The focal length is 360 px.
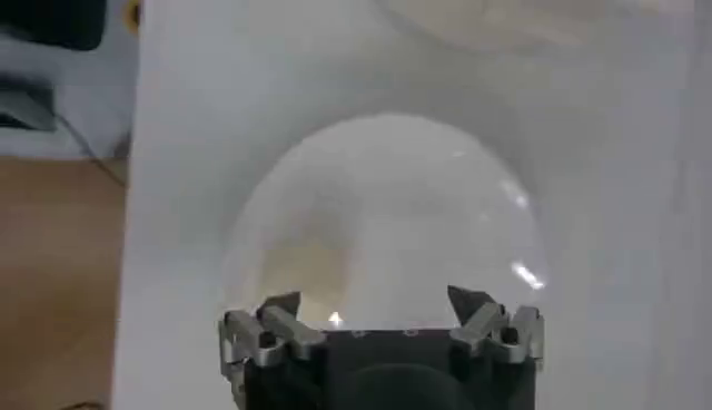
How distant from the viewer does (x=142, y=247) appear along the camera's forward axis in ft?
0.99

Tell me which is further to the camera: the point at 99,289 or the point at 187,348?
the point at 99,289

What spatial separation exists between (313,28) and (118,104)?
25.05 inches

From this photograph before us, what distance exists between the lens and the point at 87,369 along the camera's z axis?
0.96 metres

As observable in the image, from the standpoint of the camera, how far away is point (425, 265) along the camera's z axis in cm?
36.0

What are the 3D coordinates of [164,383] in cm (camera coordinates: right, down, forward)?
(-16.9, 15.0, 31.2)

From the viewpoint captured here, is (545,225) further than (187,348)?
Yes

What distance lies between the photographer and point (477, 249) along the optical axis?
0.37m

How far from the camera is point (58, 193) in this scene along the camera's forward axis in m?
0.92

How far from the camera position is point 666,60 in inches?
16.51

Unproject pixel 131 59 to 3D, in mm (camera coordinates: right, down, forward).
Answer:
(-472, -313, 747)

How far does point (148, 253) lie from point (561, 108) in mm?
433

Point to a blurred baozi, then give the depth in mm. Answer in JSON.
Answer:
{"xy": [307, 267], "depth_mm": 330}

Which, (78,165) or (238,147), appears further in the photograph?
(78,165)

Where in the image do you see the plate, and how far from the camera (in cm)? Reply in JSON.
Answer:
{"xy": [424, 199], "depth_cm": 35.2}

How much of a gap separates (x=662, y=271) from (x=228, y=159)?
50.9cm

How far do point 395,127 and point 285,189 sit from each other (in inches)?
4.40

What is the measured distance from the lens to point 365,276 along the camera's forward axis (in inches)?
13.64

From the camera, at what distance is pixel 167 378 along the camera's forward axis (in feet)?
1.02
